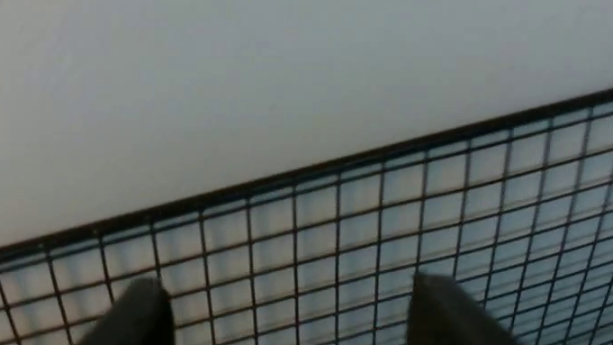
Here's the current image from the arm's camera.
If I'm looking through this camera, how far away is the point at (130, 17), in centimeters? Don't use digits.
thirty-one centimetres
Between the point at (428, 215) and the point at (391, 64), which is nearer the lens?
the point at (391, 64)
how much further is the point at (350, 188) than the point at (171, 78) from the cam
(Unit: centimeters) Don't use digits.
six centimetres
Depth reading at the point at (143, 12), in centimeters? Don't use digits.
thirty-one centimetres
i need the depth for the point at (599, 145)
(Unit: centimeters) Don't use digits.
forty-three centimetres
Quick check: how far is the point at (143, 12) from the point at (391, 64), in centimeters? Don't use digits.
eleven centimetres
